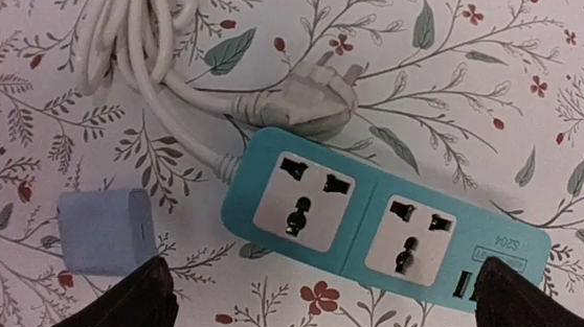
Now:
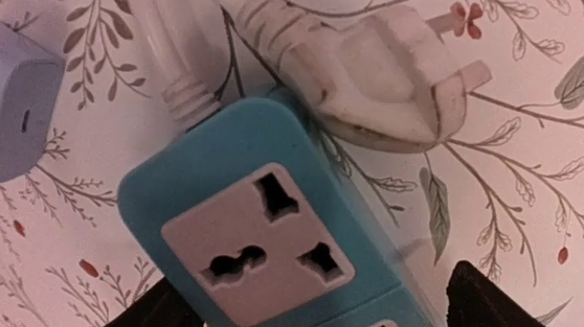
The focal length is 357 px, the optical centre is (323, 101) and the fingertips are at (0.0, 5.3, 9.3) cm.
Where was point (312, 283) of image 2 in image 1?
[340, 199]
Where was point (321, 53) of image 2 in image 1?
[277, 101]
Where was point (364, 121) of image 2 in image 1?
[310, 117]
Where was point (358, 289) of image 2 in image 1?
[363, 188]
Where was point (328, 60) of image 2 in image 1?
[281, 103]
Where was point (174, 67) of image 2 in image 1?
[213, 155]
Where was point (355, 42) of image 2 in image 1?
[288, 89]
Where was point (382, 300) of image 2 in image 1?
[380, 186]
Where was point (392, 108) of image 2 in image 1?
[319, 105]
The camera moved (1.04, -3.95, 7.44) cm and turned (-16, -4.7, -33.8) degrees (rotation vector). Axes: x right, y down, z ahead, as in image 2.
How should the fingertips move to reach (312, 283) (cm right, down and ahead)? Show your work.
In image 1: (340, 199)
Lens distortion: large, but it mostly cancels out here
Without the rotation = (340, 199) rotated by (16, 4.7, 33.8) degrees = (339, 104)
Parallax in y = 104 - 283 = -179 px
Pixels from centre = 104 - 101 = 3 px
Depth = (focal length · move down - pixels from centre · move ahead) / parallax = (357 · (-3.95) - 3 · 7.44) / (-179) = (-1410.15 - 22.32) / (-179) = -1432.47 / (-179) = 8.0 cm
Right of the camera ≈ -0.3 cm
Down from the camera ≈ 4.5 cm
Offset = (right, down, depth) - fingertips = (-0.3, 4.5, 8.0) - (0.0, 5.3, 9.3) = (-0.3, -0.8, -1.3) cm
Would the fingertips close on that exact spot? maybe
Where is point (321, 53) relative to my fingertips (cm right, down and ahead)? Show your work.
In image 1: (277, 101)
Lens distortion: small
Without the rotation = (277, 101) rotated by (16, 4.7, 33.8) degrees = (341, -14)
Parallax in y = -14 - 53 = -67 px
Pixels from centre = -14 - 101 = -115 px
Depth = (focal length · move down - pixels from centre · move ahead) / parallax = (357 · (-3.95) - (-115) · 7.44) / (-67) = (-1410.15 - (-855.6)) / (-67) = -554.55 / (-67) = 8.3 cm
Right of the camera = (x - centre x) · depth / focal length = (321 - 323) · 8.3 / 357 = 0.0 cm
Down from the camera = (y - centre y) · depth / focal length = (53 - 101) · 8.3 / 357 = -1.1 cm
Offset = (right, down, depth) - fingertips = (0.0, -1.1, 8.3) - (0.0, 5.3, 9.3) = (0.0, -6.4, -1.0) cm
Would the fingertips close on that exact spot? no
